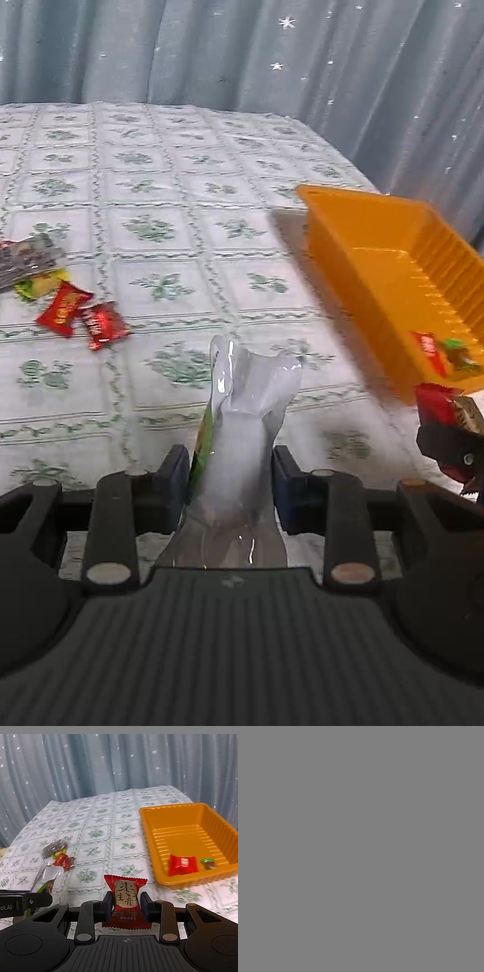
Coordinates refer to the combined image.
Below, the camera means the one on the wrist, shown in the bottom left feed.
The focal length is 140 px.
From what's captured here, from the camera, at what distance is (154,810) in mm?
397

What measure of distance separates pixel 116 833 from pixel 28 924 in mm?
398

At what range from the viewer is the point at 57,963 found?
0.038 m

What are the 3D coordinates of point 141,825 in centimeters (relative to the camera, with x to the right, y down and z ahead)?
(6.9, -8.6, 44.9)

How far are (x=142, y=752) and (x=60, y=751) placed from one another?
1.570ft

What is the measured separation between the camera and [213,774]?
68.2 cm

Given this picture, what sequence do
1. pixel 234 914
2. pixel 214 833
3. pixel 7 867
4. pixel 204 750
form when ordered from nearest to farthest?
pixel 234 914 < pixel 214 833 < pixel 7 867 < pixel 204 750

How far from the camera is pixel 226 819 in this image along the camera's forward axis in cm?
98.8

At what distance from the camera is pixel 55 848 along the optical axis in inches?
15.76

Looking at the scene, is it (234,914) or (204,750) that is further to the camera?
(204,750)

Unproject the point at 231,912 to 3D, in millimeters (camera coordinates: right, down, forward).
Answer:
(197, 102, 185)

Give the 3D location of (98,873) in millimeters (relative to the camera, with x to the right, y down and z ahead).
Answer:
(-47, 46, 327)

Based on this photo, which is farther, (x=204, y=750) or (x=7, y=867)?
(x=204, y=750)

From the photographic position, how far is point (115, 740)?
24.63 inches

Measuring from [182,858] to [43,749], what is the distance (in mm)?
944

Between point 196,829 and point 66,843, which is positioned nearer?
point 196,829

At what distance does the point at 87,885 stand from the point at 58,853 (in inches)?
6.31

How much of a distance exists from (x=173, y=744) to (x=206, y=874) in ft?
2.763

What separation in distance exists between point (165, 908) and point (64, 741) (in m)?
0.951

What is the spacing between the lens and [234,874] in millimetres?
230

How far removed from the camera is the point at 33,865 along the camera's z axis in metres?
0.400

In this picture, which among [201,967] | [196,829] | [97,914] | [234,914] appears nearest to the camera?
[201,967]

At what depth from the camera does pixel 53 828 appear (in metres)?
0.550
